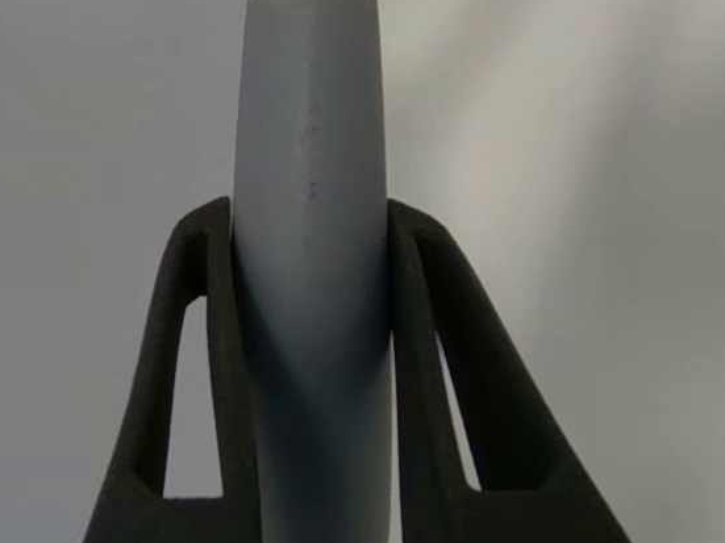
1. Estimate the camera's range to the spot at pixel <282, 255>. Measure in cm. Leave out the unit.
10.6
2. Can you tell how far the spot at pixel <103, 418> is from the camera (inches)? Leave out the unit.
9.1
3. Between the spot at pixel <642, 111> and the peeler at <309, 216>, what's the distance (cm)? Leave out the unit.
11.5
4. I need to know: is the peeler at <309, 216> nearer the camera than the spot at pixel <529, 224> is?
yes
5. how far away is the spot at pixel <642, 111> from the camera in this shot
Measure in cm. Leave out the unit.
19.5
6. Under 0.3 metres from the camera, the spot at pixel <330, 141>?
yes
